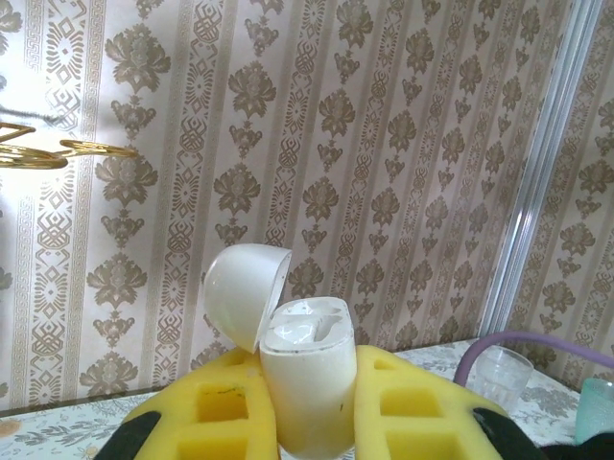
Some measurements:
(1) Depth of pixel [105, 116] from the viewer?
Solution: About 424 mm.
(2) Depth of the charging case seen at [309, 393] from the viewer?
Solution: About 70 mm.
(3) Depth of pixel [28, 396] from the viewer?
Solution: About 454 mm.
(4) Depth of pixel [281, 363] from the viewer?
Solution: About 71 mm.
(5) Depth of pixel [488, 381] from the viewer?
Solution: About 617 mm.
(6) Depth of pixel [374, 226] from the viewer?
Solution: About 677 mm.
